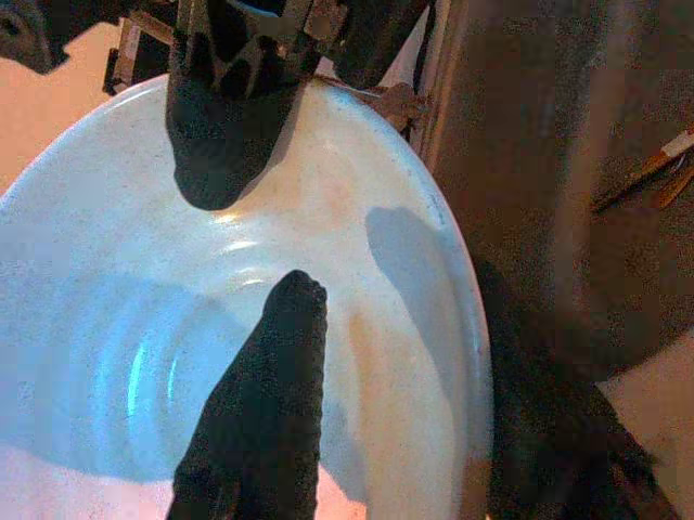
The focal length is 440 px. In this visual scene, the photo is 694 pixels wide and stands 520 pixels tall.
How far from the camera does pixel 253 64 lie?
0.316 ft

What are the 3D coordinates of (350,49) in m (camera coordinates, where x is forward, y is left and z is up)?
(0.087, 0.000, 0.043)

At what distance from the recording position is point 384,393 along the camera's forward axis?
0.379ft

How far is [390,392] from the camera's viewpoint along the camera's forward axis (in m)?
0.11

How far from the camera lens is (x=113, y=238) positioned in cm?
15.1

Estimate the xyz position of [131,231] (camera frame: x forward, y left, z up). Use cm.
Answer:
(15.1, 7.6, 1.2)

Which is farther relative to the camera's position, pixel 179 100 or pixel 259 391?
pixel 179 100

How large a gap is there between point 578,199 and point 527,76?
5.29 inches

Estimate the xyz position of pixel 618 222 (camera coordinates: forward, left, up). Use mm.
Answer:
(387, -239, 38)

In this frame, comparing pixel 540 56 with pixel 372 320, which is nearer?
pixel 372 320

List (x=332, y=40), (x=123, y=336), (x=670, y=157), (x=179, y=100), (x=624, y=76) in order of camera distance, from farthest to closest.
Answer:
(x=624, y=76), (x=670, y=157), (x=123, y=336), (x=179, y=100), (x=332, y=40)

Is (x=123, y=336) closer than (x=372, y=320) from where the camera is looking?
No

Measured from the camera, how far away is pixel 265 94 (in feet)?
0.34

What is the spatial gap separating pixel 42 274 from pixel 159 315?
40 mm

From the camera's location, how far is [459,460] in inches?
2.66

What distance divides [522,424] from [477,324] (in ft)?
0.05

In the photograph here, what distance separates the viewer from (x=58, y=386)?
150mm

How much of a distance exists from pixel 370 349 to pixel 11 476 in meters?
0.12

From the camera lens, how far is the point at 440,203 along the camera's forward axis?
0.264 feet

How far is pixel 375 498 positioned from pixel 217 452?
0.06 meters

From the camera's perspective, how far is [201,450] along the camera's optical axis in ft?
0.20

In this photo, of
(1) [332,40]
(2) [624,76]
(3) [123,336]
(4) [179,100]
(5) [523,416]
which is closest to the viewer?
(5) [523,416]

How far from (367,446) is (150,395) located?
0.278ft
